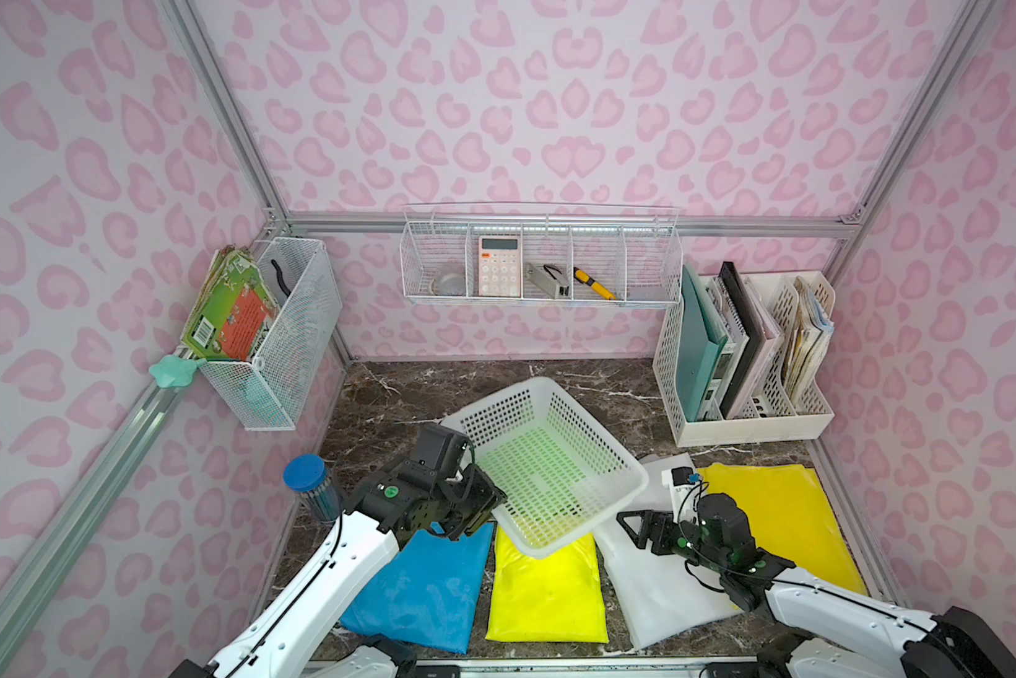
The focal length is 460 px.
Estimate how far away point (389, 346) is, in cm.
125.5
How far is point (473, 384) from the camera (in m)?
1.178
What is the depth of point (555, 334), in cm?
121.9
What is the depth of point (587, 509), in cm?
87.3
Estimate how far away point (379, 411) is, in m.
1.129
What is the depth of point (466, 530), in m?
0.676
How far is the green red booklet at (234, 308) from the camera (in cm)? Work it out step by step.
True size ≈ 18.4 cm
Endpoints: (213, 361), (255, 255)
Apparent size = √((255 - 213)² + (361 - 255)²) = 114 px
Depth = focal length × true size / apparent size = 460 × 18.4 / 114 = 74.2 cm
